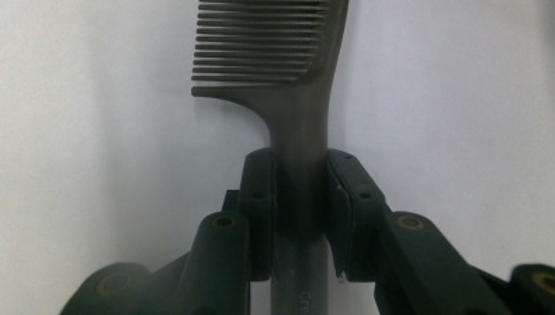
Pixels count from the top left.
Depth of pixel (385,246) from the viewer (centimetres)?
6.5 centimetres
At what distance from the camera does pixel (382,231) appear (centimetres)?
6.7 centimetres
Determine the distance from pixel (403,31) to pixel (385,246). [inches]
3.2 inches
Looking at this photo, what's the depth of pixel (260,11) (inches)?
3.3 inches
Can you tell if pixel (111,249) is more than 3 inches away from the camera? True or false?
true
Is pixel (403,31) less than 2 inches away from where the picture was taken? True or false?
false
